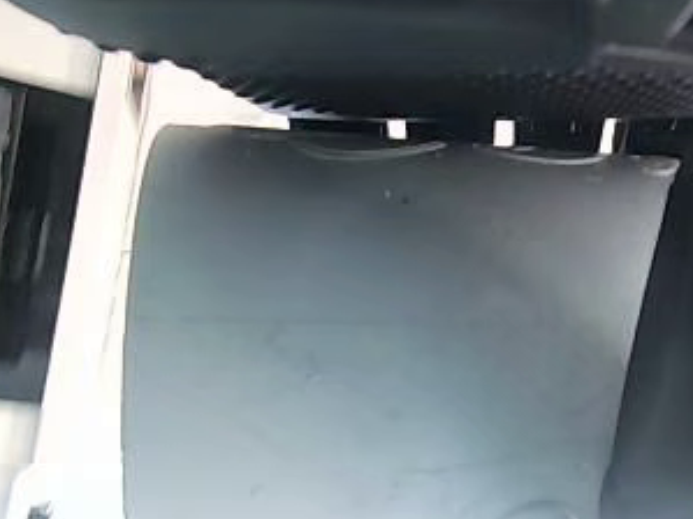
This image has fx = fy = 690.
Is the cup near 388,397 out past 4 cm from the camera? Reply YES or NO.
YES.

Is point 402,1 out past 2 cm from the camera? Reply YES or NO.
YES.

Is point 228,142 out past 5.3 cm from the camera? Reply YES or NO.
YES.

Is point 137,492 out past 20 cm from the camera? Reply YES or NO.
NO.

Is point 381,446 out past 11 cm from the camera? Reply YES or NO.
NO.

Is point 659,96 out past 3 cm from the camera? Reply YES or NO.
YES.

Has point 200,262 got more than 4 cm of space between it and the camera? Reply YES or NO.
YES.

